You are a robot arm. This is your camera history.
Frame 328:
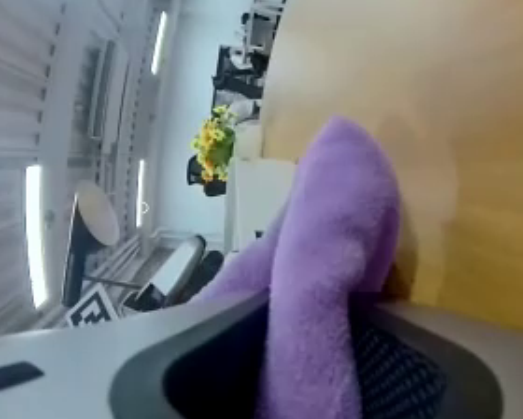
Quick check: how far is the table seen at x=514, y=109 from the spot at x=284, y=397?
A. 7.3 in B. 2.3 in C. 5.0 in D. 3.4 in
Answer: C
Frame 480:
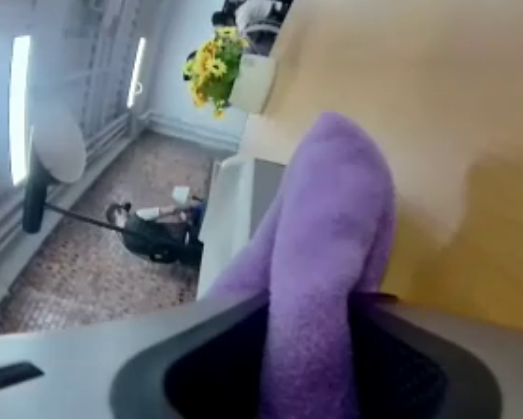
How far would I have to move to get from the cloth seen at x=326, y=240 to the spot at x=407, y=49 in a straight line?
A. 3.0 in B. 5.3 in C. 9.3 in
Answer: B
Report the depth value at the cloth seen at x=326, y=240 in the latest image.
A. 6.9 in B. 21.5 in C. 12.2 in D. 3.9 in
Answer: D
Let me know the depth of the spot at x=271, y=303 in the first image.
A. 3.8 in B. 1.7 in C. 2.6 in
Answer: A
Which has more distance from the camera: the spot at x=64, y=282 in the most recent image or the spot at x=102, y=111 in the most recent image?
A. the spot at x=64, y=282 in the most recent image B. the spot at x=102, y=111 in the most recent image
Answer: B
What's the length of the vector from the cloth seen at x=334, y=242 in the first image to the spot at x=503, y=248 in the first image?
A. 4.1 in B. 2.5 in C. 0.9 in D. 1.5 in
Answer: B
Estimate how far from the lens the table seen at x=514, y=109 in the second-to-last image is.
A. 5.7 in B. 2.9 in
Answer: B
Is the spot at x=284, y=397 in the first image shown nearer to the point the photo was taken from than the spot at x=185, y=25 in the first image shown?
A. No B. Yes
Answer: B
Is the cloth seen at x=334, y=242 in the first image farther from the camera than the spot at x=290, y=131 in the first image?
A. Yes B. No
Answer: B
